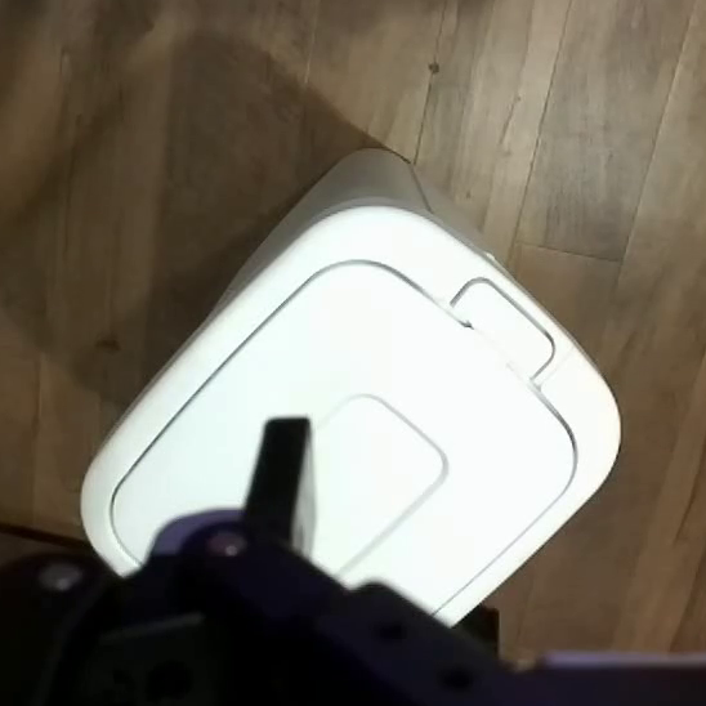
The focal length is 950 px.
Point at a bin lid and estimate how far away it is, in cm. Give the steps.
Position in the image: (439, 436)
Edges: (233, 351), (466, 583)
Apparent size = sqrt((466 - 233)**2 + (583 - 351)**2) = 329 px
Physical size ~ 25.6 cm
Distance = focal length * physical size / apparent size = 950 * 25.6 / 329 = 73.9 cm
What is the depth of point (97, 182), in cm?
121.8
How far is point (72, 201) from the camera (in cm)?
122.5
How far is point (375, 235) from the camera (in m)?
0.68
